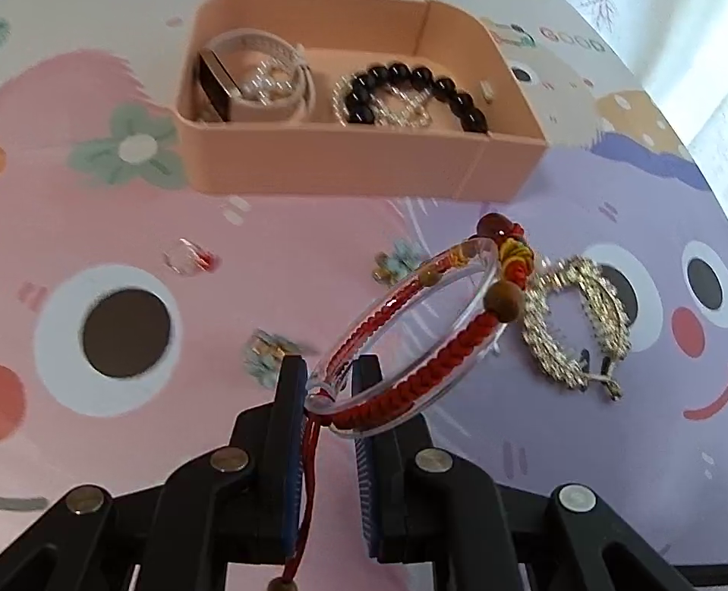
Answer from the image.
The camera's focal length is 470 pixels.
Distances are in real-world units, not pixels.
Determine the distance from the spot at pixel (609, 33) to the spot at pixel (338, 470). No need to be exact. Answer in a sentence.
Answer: They're about 49 cm apart.
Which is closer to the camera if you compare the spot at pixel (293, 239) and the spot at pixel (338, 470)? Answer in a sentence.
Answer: That's the spot at pixel (338, 470).
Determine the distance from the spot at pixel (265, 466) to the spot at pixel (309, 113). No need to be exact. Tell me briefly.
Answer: Roughly 19 cm.
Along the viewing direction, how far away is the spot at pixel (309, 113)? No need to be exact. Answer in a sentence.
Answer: It's 23 cm away.
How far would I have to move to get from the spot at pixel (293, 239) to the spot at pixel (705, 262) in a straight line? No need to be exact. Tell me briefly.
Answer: Best guess: 29 cm.
